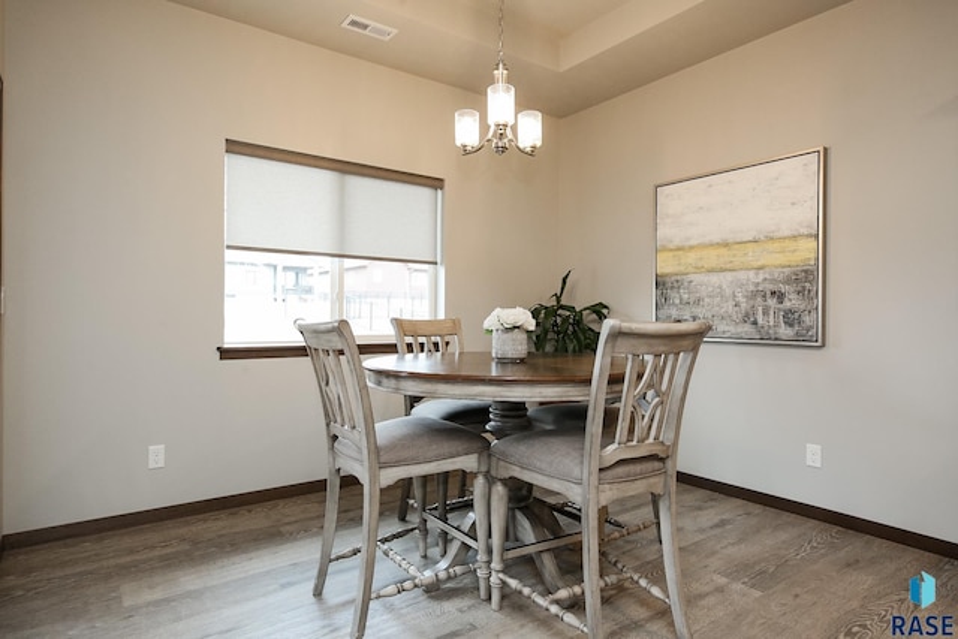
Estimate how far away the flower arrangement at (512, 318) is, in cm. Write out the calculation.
Endpoints: (483, 322), (536, 322)
Real size ≈ 21.4 cm
Size in pixels = 536 - 483 = 53 px
Focal length ≈ 570 px
Distance = focal length × real size / size in pixels = 570 × 21.4 / 53 = 230.2 cm
